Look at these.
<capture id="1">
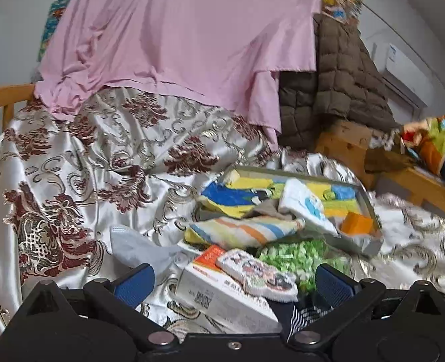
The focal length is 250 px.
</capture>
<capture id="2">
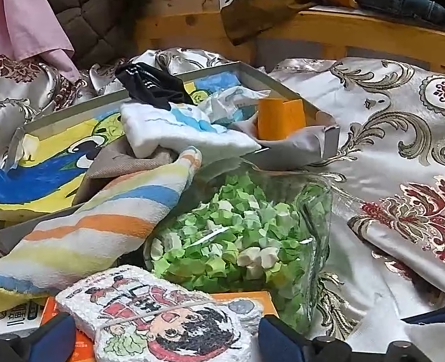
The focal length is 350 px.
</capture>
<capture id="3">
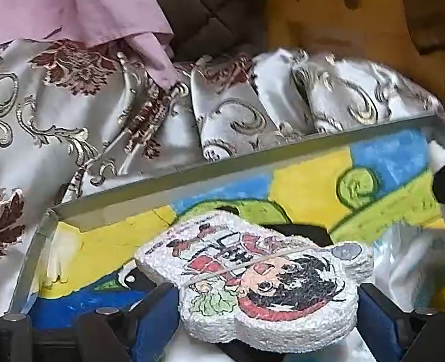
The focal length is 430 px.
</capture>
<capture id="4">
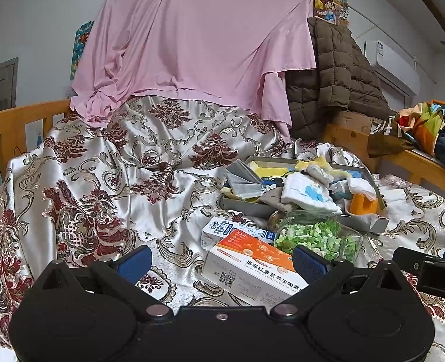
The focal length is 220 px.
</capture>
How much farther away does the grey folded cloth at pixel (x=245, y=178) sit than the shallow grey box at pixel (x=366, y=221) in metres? 0.180
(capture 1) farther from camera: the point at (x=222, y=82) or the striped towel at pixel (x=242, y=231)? point at (x=222, y=82)
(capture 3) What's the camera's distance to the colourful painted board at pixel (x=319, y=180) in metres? 0.341
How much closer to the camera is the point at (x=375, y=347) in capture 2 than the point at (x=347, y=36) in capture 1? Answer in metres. 0.675
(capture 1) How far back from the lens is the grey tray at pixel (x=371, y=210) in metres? 0.492
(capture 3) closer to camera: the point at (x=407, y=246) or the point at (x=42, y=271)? point at (x=407, y=246)
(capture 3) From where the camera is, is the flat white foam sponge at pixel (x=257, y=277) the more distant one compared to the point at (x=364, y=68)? no
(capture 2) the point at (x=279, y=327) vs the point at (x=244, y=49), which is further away point at (x=244, y=49)
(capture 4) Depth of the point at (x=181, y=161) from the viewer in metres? 0.637
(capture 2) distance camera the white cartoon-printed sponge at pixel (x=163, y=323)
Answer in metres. 0.142
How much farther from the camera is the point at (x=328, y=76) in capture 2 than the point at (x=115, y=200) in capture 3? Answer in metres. 0.087
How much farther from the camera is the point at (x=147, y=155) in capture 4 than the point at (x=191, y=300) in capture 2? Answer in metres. 0.442
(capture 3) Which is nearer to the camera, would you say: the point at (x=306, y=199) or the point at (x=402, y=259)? point at (x=402, y=259)
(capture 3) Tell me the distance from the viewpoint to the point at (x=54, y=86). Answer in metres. 0.525
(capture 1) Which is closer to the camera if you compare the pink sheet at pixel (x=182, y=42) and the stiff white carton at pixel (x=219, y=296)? stiff white carton
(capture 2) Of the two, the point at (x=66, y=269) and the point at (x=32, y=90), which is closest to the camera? point at (x=66, y=269)
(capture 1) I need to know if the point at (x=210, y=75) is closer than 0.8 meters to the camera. no
